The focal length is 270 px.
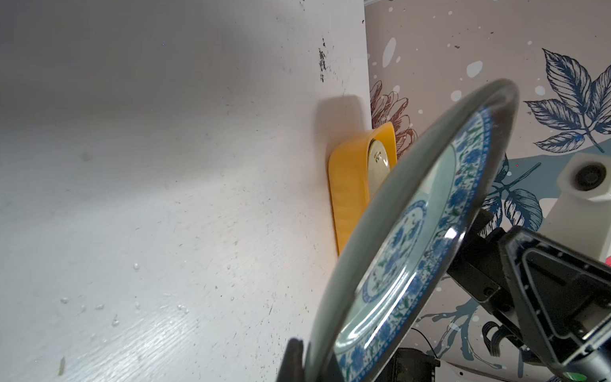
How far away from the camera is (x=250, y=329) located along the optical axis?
271 millimetres

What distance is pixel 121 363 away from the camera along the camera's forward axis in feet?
0.55

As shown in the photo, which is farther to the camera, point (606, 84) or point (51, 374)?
point (606, 84)

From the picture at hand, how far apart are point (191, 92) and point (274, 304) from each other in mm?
223

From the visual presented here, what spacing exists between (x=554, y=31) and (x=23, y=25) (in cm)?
79.4

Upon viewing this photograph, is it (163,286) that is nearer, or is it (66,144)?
(66,144)

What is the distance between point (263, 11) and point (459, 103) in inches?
11.40

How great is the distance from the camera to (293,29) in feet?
1.18

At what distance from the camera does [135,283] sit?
175 millimetres

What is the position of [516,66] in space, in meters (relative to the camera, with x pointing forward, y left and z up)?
(0.579, -0.458, 0.252)

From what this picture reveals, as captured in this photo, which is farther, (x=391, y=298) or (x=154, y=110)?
(x=154, y=110)

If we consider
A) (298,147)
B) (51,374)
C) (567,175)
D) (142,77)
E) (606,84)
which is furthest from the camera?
(606,84)

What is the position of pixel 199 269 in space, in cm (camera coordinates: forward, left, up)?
(22.0, 8.7, -6.0)

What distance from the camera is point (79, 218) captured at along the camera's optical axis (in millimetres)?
150

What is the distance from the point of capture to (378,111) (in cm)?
74.4

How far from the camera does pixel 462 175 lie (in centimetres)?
14.2

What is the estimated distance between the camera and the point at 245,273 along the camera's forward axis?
267 mm

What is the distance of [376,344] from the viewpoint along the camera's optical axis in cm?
14.3

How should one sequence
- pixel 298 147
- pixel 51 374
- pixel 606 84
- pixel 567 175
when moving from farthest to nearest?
pixel 606 84, pixel 298 147, pixel 567 175, pixel 51 374

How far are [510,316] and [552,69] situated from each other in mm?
593

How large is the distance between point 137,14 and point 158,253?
0.15 m

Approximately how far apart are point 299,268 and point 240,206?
0.14 metres

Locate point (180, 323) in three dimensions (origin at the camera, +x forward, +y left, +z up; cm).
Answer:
(20.3, 9.5, -9.4)
